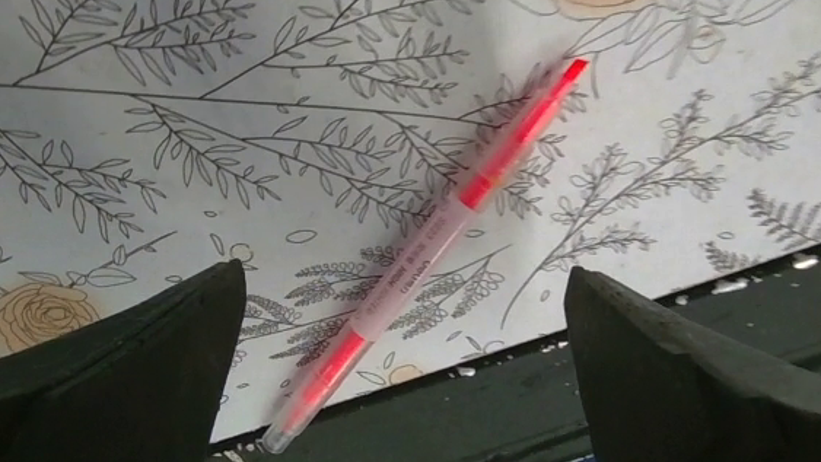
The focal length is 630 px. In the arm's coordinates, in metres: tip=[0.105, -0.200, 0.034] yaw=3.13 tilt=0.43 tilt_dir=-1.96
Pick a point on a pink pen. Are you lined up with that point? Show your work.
Pink pen: at (429, 244)
Going straight down, the gripper lands at: (384, 233)
Error right in the picture ≈ 0.011 m
Error up in the picture ≈ 0.001 m
Picture right, in the arm's axes = (cos(yaw), sin(yaw)) = (cos(3.13), sin(3.13)) = (-1.000, 0.012)
Picture up, in the arm's axes = (-sin(yaw), cos(yaw)) = (-0.012, -1.000)
Move = error right × picture right + error up × picture up = 0.011 × (-1.000, 0.012) + 0.001 × (-0.012, -1.000) = (-0.011, -0.001) m
Goal = tip + move = (0.105, -0.200) + (-0.011, -0.001) = (0.094, -0.201) m
Length of the move = √((-0.011)² + (-0.001)²) = 0.011 m
Lined up (within 0.02 m)? 0.011 < 0.02, so yes
